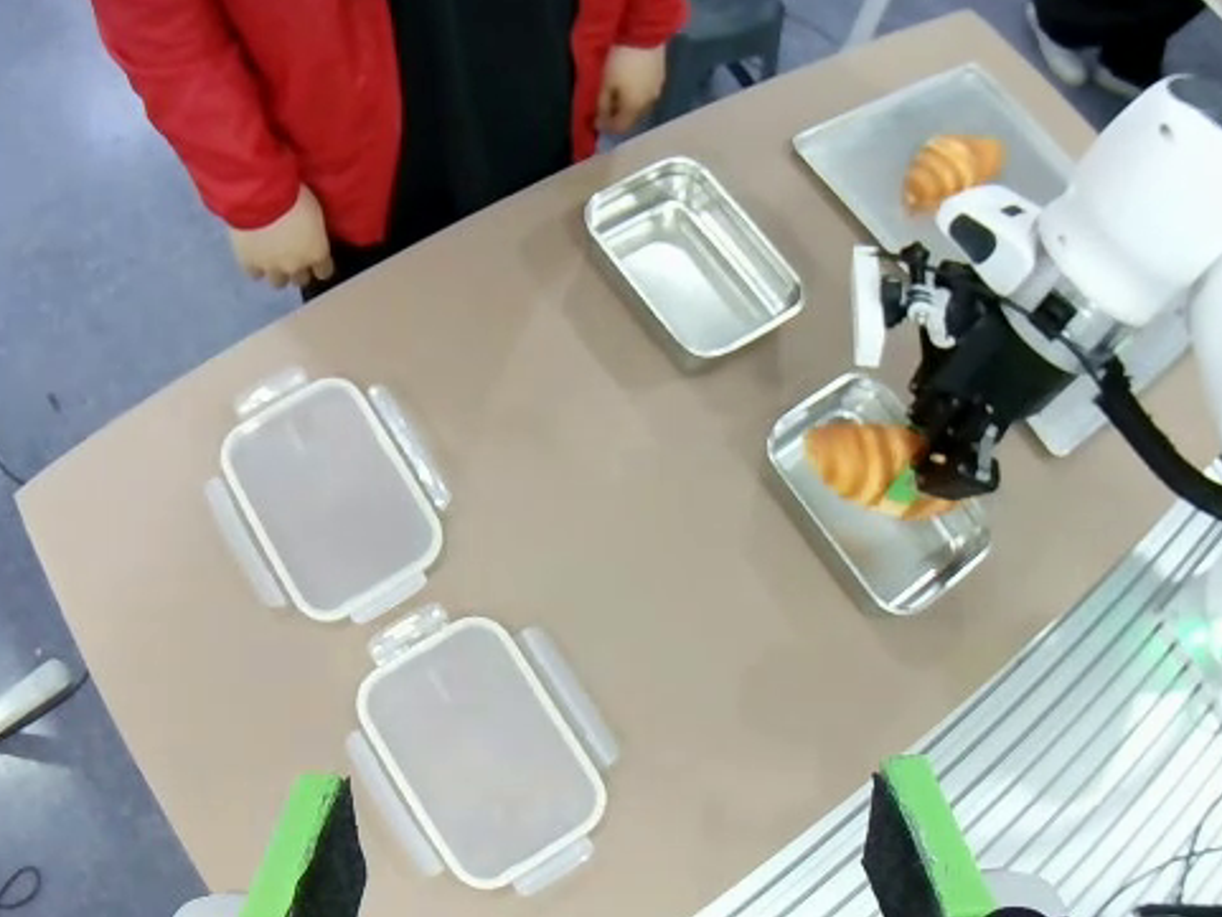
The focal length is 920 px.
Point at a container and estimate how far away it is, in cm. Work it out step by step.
Location: (702, 273)
Edges: (634, 176), (753, 341)
Apparent size = √((753 - 634)² + (341 - 176)²) = 203 px
True size ≈ 18.1 cm
Distance from the camera = focal length × true size / apparent size = 920 × 18.1 / 203 = 82.0 cm
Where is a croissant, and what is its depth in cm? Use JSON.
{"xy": [956, 163], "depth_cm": 82.5}
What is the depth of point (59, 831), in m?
1.373
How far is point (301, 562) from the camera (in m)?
0.690
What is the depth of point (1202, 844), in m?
0.845
